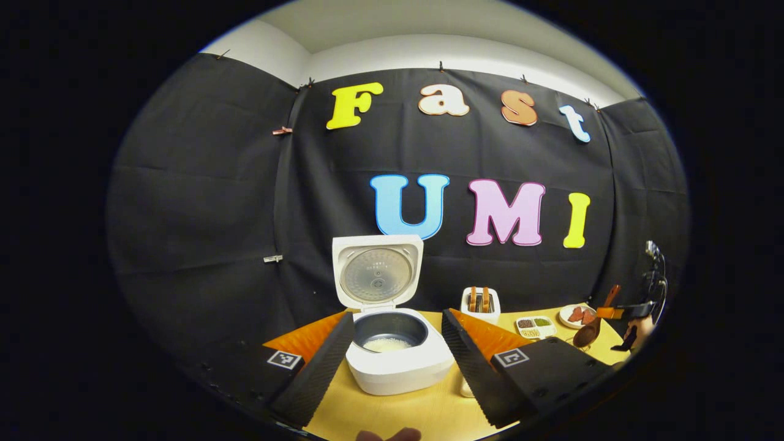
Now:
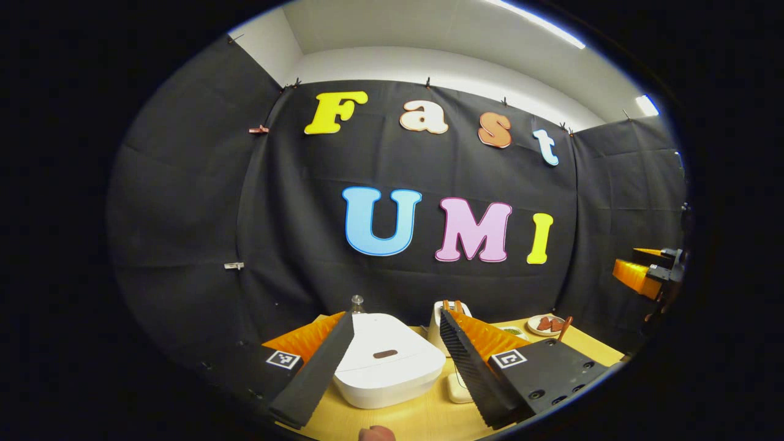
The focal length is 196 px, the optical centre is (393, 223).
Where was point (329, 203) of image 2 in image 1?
[359, 193]
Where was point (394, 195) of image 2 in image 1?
[421, 180]
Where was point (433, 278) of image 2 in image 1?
[466, 263]
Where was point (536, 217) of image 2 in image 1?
[572, 197]
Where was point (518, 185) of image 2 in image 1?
[550, 163]
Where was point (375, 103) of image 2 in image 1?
[391, 92]
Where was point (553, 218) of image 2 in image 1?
[590, 198]
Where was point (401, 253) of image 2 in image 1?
[432, 238]
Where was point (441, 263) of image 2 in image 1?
[474, 247]
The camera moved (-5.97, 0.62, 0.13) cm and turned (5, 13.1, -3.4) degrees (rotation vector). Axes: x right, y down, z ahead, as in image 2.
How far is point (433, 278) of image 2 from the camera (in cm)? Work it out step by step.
Same point in image 1: (466, 263)
Lens distortion: too large to triangulate
Depth by eye: about 78.7 cm
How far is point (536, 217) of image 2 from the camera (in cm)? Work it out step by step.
Same point in image 1: (572, 197)
Lens distortion: too large to triangulate
Depth by eye: about 82.8 cm
